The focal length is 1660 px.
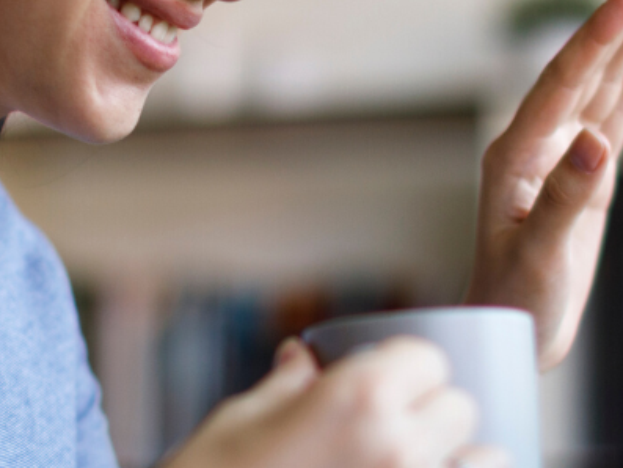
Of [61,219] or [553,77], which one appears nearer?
[553,77]

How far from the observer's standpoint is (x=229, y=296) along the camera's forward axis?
230cm

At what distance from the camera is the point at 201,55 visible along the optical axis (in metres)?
2.50

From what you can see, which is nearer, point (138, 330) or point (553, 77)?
point (553, 77)

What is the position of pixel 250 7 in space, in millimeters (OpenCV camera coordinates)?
(-97, -360, 2628)

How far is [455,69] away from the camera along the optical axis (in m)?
2.53

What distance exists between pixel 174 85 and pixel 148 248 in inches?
11.6

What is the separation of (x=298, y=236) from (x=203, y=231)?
0.16m

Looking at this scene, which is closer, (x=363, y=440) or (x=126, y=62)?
(x=363, y=440)

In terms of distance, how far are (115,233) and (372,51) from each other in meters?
0.50

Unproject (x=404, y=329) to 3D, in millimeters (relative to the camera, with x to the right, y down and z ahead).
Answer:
(34, 35, 616)

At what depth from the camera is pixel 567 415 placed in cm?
203

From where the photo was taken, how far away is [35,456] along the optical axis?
929 millimetres

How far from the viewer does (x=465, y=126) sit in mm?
2246

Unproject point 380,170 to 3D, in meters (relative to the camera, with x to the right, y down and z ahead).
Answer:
(0.10, -0.10, 2.51)

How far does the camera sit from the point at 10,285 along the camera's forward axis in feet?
3.37

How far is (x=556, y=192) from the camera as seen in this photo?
899 mm

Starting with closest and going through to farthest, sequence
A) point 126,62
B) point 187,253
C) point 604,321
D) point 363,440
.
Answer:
point 363,440 → point 126,62 → point 604,321 → point 187,253

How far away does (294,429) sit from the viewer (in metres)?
0.56

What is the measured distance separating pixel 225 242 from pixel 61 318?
1508 millimetres

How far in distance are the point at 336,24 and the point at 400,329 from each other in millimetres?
2001

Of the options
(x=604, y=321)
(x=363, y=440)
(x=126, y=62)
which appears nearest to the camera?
(x=363, y=440)
